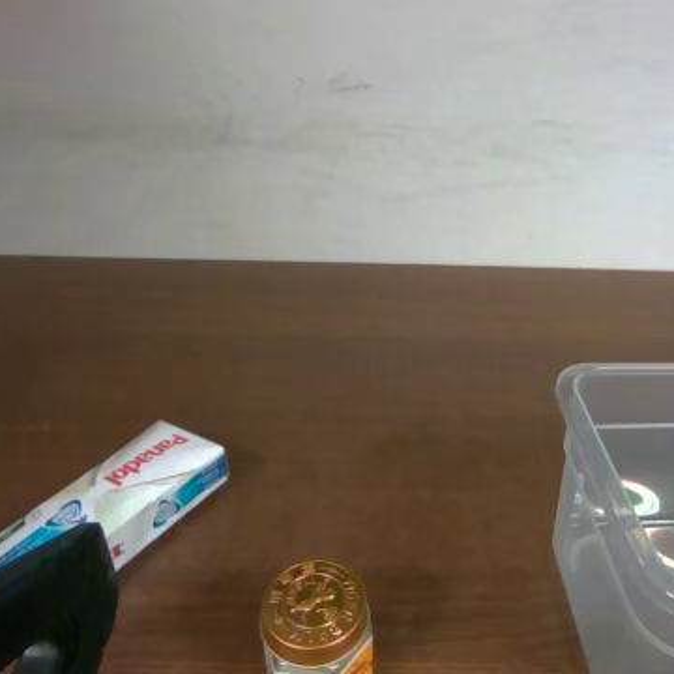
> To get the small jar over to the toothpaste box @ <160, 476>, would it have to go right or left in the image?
left
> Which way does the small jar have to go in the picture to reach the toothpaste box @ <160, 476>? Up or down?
up
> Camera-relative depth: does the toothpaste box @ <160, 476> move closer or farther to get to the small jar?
closer
